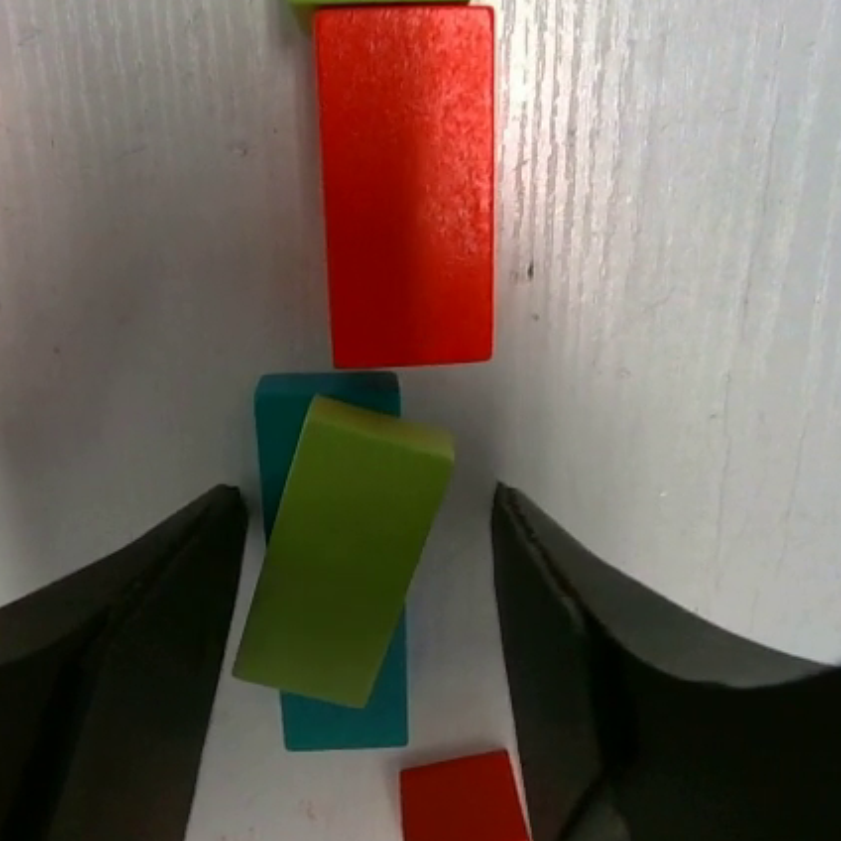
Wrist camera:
**Sweeping your eyes across the image from right to left, which do you reach first, the small red cube at (463, 808) or the teal block at (316, 724)?**
the small red cube

**Passing an item from the spot of the teal block at (316, 724) to the spot of the small red cube at (463, 808), which image direction does it move: left or right?**
right

